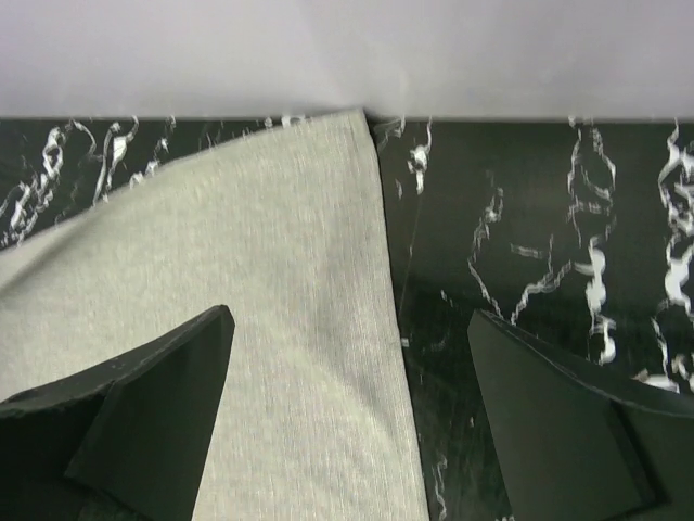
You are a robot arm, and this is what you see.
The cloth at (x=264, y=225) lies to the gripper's left.
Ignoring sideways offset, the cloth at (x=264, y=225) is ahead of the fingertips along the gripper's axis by 0.115 metres.
